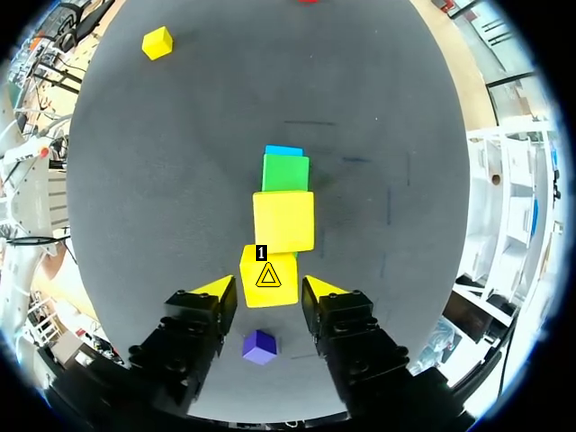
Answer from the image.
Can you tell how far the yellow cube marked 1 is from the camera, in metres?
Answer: 0.096
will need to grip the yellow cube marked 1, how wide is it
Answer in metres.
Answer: 0.030
